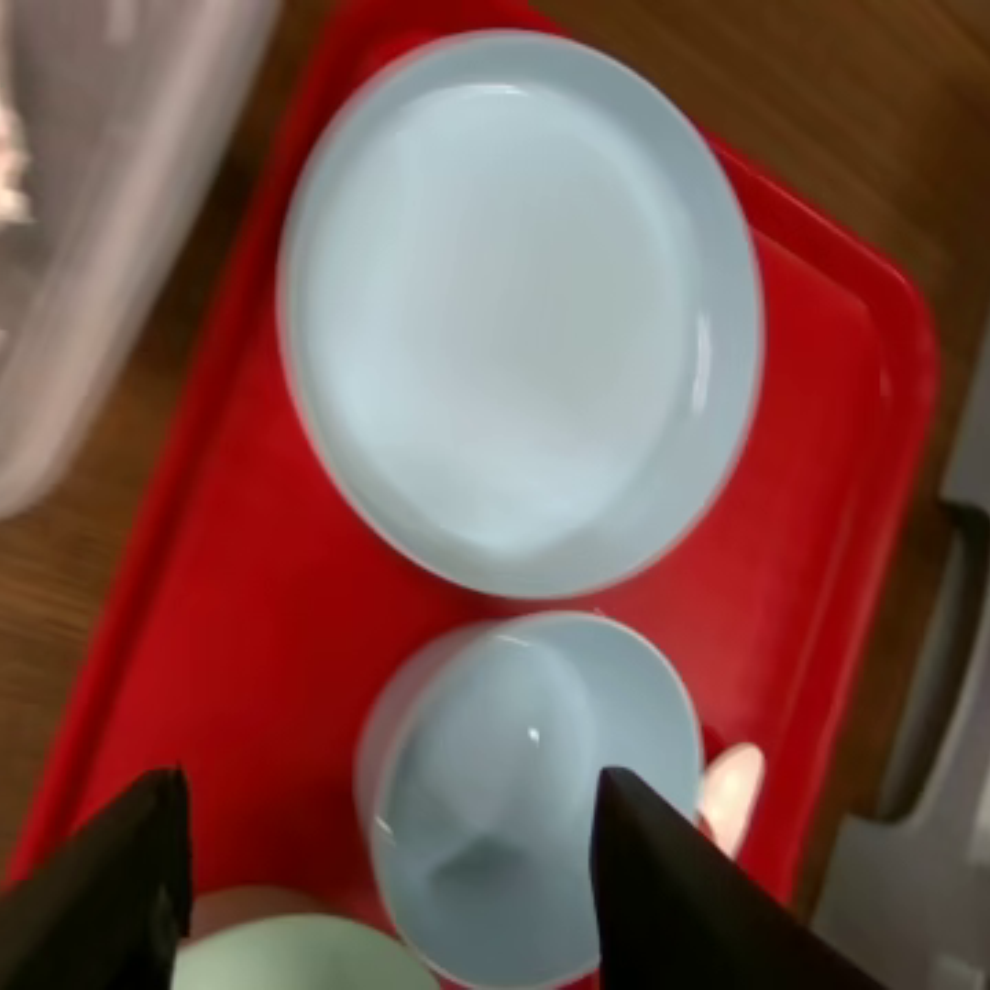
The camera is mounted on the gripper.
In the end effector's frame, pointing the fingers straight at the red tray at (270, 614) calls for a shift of 4 cm to the left and 9 cm down.
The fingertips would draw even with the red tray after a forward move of 17 cm.
